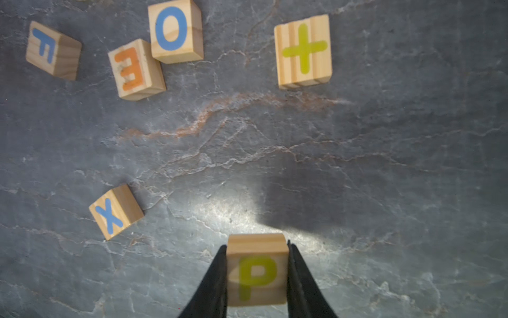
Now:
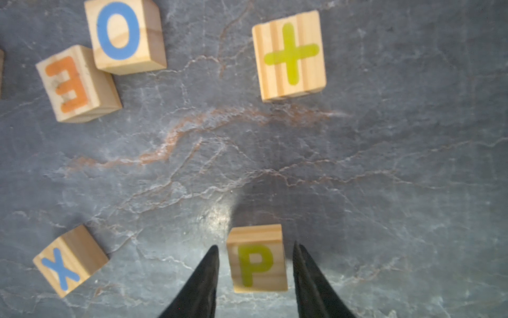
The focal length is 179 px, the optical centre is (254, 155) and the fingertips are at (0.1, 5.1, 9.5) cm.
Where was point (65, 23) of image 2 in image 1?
[129, 23]
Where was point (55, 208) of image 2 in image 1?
[106, 170]
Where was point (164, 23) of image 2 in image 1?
[204, 23]
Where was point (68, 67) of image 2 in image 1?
[131, 56]
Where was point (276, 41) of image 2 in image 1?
[293, 38]
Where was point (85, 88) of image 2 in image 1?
[142, 72]
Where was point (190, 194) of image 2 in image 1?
[214, 164]
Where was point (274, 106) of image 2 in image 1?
[288, 93]
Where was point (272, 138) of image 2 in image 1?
[285, 120]
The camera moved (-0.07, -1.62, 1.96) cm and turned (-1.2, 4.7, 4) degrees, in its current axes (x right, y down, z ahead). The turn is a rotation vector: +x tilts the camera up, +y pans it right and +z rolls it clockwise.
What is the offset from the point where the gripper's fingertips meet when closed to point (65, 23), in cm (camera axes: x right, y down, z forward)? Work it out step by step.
Same point in image 1: (129, 23)
Lens distortion: small
Without the rotation = (129, 23) rotated by (1.2, -4.7, -4) degrees = (93, 18)
Disparity in x = 93 - 65 = 28 px
Pixels from centre = 93 - 254 = -161 px
Depth = (focal length · move right - pixels from centre · move ahead) / disparity = (179 · (-0.07) - (-161) · 1.96) / 28 = (-12.53 - (-315.56)) / 28 = 303.03 / 28 = 10.8 cm
Right of the camera ≈ -11.5 cm
Down from the camera ≈ -7.4 cm
From the fingertips = (right, down, depth) - fingertips = (-11.5, -7.4, 10.8) - (0.1, 5.1, 9.5) = (-11.6, -12.5, 1.3) cm
Would closing now pinch that exact spot? no
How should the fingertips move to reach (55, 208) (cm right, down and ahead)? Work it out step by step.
Same point in image 1: (106, 170)
Lens distortion: small
Without the rotation = (106, 170) rotated by (1.2, -4.7, -4) degrees = (81, 179)
Disparity in y = 179 - 208 = -29 px
Pixels from centre = 179 - 155 = 24 px
Depth = (focal length · move down - pixels from centre · move ahead) / disparity = (179 · (-1.62) - 24 · 1.96) / (-29) = (-289.98 - 47.04) / (-29) = -337.02 / (-29) = 11.6 cm
Right of the camera ≈ -13.0 cm
Down from the camera ≈ 3.3 cm
From the fingertips = (right, down, depth) - fingertips = (-13.0, 3.3, 11.6) - (0.1, 5.1, 9.5) = (-13.1, -1.8, 2.1) cm
Would closing now pinch that exact spot? no
